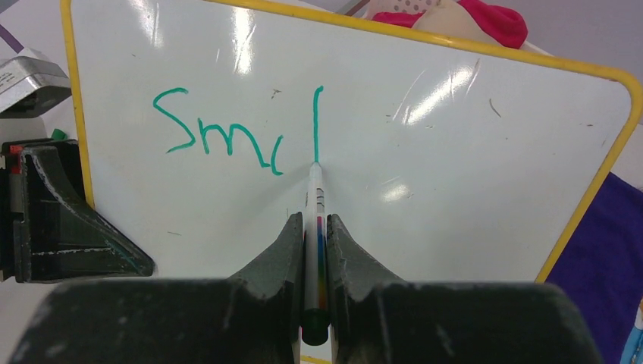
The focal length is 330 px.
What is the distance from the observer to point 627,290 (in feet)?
1.19

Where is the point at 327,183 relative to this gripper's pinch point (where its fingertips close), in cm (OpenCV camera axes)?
(0.7, -1.7, 7.4)

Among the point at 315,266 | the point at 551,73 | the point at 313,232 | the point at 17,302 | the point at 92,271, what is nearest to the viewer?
the point at 315,266

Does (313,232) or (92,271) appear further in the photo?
(92,271)

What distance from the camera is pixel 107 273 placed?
0.809 ft

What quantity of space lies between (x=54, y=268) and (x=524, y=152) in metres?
0.33

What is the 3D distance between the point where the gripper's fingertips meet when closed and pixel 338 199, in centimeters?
8.1

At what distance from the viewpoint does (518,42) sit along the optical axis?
41.4cm

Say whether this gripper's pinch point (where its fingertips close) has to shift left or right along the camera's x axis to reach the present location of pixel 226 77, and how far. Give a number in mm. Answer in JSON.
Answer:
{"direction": "left", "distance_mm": 55}

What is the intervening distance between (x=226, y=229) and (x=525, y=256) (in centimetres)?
22.0

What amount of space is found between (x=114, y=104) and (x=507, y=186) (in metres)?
0.26

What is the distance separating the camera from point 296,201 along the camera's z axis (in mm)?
231

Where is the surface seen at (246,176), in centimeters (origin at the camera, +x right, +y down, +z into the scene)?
(-5.1, -0.5, 22.5)

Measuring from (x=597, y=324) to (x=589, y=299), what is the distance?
0.084 ft

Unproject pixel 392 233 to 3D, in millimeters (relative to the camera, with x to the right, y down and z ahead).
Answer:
(53, 37, 237)

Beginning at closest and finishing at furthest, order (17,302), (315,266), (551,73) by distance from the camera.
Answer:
(315,266) < (551,73) < (17,302)

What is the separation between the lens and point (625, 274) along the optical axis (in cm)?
37.0

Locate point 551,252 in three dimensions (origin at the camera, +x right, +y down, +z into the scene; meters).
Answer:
(0.166, 0.050, 0.232)

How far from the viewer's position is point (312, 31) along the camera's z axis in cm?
18.4

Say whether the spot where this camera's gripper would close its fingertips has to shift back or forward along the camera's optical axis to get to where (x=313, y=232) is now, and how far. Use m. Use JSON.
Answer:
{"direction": "back", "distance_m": 0.022}

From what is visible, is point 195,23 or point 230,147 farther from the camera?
point 230,147

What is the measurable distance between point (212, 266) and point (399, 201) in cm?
15.7

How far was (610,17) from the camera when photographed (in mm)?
412

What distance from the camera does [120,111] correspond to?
20.8cm

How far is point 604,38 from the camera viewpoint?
1.420ft

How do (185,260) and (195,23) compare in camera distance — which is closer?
(195,23)
